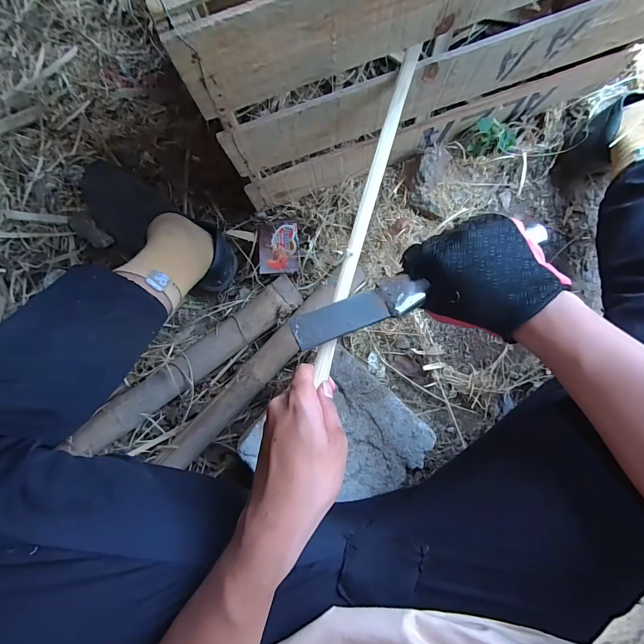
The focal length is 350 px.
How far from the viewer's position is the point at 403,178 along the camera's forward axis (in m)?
0.551

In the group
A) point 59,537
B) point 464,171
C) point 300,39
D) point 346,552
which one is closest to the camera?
point 59,537

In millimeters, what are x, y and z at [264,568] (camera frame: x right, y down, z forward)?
(-38, 163, 228)

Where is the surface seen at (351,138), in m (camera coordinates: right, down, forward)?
(0.039, -0.240, 0.451)

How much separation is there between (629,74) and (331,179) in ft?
1.679

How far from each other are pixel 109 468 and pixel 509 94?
0.661 metres

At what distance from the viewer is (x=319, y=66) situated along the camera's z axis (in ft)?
1.058

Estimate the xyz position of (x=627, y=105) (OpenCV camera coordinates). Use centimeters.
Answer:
(45.0, -31.9, 50.8)

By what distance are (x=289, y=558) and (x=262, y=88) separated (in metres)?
0.390

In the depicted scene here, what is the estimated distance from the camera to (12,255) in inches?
23.51

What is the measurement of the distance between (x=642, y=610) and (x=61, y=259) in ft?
3.283

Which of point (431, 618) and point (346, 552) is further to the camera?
point (346, 552)

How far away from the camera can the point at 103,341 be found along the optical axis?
1.211ft

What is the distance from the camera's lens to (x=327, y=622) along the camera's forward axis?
27.6 centimetres

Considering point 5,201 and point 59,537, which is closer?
point 59,537

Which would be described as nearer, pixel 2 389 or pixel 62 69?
pixel 2 389

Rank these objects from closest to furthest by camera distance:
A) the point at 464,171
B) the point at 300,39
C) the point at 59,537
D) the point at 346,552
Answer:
the point at 59,537 → the point at 300,39 → the point at 346,552 → the point at 464,171

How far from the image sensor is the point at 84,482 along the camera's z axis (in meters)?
0.277

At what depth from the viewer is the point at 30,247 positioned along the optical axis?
600 mm

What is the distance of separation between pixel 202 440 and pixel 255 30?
504mm

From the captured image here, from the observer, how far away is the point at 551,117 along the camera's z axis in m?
0.544

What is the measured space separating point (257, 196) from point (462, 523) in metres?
0.497

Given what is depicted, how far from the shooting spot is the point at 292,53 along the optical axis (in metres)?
0.299
